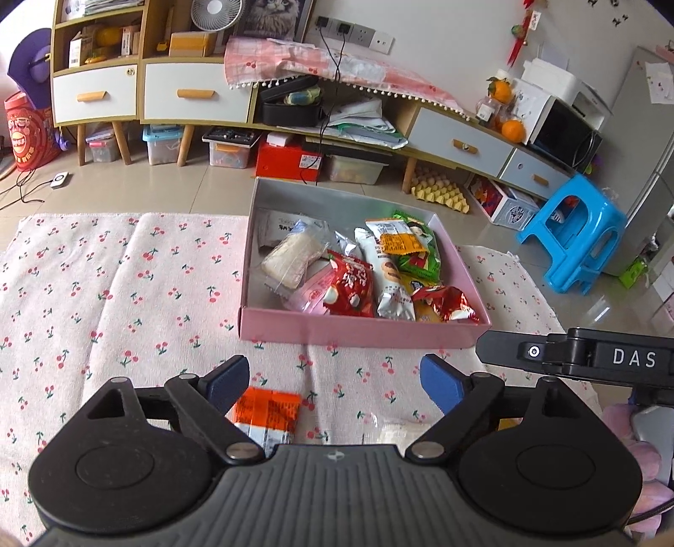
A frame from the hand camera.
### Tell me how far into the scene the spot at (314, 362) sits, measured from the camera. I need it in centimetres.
26.5 cm.

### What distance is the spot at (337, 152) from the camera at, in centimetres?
101.1 cm.

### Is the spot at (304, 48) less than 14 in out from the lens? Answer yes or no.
No.

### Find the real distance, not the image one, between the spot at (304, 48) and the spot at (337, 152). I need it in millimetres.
389 mm.

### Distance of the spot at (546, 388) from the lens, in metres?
0.079 m.

